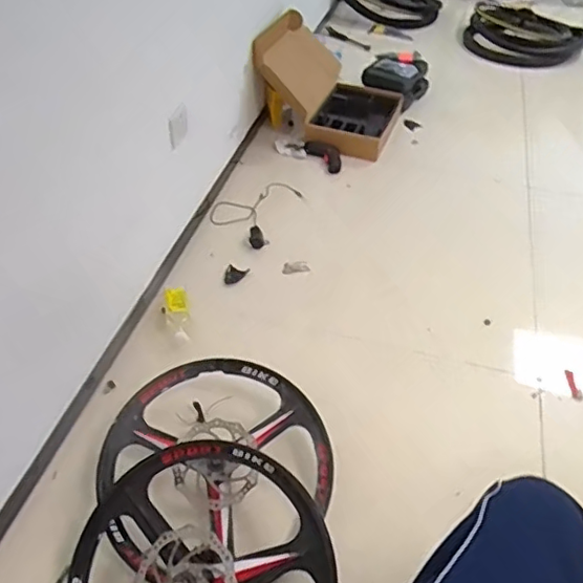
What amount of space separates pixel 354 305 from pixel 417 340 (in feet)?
0.591

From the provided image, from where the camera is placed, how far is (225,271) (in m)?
1.590

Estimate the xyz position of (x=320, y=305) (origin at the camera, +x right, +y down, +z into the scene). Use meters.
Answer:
(0.071, 0.034, 1.495)

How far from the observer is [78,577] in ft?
3.113

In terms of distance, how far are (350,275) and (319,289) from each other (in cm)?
10.3

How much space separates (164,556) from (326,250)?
95.5 cm

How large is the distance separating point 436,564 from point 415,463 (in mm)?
598

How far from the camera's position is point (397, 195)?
183.6 centimetres

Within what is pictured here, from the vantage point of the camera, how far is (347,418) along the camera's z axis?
48.16 inches

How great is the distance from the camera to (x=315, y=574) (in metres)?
0.898

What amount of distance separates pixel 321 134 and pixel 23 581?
5.033 ft

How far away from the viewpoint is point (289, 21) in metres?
2.073

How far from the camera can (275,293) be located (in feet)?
5.039

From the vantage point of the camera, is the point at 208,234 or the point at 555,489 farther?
the point at 208,234

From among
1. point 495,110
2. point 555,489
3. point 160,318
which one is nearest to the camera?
point 555,489

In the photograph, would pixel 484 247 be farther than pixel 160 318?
Yes

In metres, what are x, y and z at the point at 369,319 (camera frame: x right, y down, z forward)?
(0.189, 0.067, 1.464)

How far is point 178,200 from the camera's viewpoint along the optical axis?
158.2cm

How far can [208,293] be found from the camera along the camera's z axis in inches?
59.70

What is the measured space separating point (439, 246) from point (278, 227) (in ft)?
1.525

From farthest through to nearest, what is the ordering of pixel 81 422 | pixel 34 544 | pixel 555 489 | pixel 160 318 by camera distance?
pixel 160 318 → pixel 81 422 → pixel 34 544 → pixel 555 489

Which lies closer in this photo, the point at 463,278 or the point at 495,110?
the point at 463,278

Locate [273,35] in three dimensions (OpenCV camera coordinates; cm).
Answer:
(-6.3, -87.4, 202.1)
